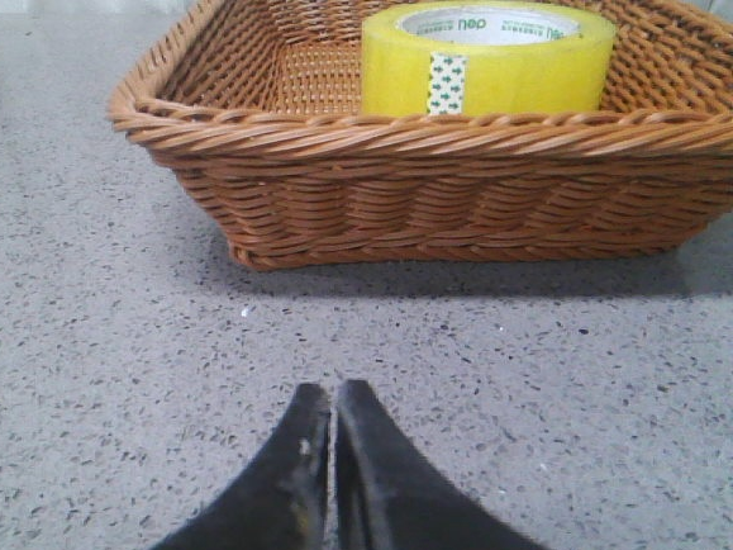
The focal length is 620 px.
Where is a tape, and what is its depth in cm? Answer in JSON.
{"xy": [472, 57], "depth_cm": 24.1}
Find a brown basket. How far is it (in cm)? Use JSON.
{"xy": [565, 202], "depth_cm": 20.5}
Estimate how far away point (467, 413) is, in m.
0.179
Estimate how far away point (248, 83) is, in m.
0.336
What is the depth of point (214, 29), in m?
0.311
